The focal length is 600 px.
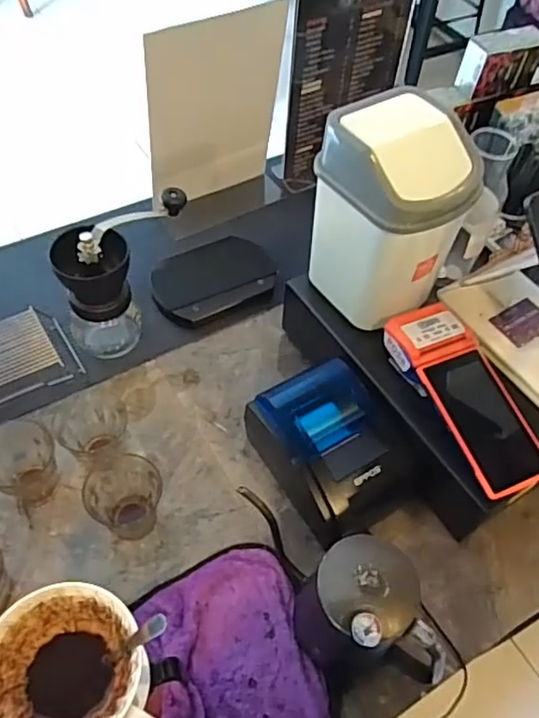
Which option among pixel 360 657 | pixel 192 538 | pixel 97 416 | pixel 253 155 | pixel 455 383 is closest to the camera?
pixel 360 657

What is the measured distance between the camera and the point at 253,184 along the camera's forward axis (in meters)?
1.02

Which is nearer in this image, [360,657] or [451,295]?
[360,657]

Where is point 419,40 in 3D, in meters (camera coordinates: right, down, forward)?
(0.634, -1.341, 2.538)

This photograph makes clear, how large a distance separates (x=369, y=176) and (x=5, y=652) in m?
0.50

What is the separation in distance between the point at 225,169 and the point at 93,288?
0.37 meters

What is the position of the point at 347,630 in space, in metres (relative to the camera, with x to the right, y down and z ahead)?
(0.064, 0.223, 0.484)

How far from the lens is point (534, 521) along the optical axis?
68.6 cm

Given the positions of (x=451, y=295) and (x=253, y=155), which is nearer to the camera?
(x=451, y=295)

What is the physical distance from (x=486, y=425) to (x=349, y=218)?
339 millimetres

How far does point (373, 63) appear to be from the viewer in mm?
939

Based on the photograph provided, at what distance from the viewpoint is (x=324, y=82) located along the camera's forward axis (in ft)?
2.97

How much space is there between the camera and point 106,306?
72.8 cm

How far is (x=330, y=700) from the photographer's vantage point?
1.856ft

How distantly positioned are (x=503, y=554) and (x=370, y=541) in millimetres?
228

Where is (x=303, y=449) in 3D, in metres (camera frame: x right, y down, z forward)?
(0.035, 0.096, 0.627)

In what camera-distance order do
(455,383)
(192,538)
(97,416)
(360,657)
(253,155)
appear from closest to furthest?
1. (360,657)
2. (192,538)
3. (97,416)
4. (455,383)
5. (253,155)

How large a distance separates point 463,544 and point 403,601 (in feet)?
0.67

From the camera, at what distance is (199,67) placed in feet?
2.64

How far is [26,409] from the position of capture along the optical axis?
2.407 feet

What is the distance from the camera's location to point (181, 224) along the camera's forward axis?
95.2 centimetres

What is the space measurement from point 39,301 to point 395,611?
67.9cm
